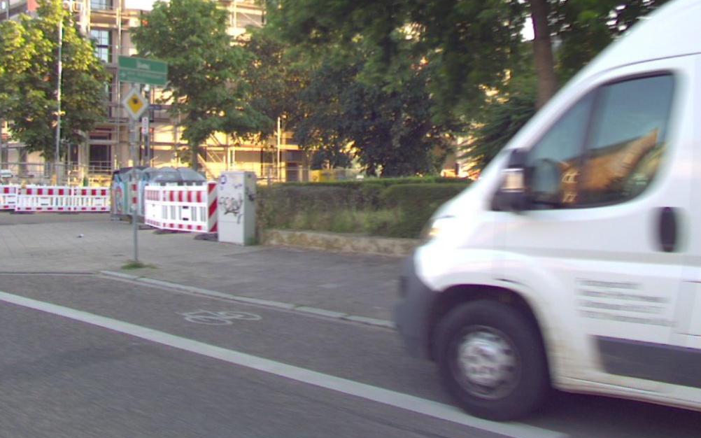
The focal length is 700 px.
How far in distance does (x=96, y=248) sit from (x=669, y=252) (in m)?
11.8

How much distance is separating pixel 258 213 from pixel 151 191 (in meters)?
4.05

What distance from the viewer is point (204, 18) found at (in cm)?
2350

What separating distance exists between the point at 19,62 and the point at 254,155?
48.9 feet

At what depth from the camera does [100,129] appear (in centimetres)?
3875

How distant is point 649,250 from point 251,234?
10.9 m

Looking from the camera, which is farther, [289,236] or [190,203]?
[190,203]

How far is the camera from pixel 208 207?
47.6ft

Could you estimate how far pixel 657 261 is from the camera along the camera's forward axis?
3.55 metres

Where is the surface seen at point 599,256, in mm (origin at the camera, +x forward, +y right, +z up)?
(3768, 1303, -184)

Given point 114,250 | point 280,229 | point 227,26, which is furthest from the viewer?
point 227,26

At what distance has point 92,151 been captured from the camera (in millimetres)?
43437

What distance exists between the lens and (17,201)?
27.0 m

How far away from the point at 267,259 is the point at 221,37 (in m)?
13.5

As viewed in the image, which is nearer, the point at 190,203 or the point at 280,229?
the point at 280,229

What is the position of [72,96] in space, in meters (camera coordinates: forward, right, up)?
(30.90, -12.70, 5.42)

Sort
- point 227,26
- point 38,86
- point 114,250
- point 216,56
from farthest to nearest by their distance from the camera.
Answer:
point 38,86 → point 227,26 → point 216,56 → point 114,250

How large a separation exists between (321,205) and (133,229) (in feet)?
25.2

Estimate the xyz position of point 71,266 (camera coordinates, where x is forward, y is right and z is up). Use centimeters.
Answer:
(1089, -441, -73)

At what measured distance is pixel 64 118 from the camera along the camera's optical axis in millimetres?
31060

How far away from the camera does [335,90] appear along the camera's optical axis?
90.1 feet

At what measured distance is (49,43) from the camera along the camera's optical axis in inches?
1227

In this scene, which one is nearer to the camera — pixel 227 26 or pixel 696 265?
pixel 696 265
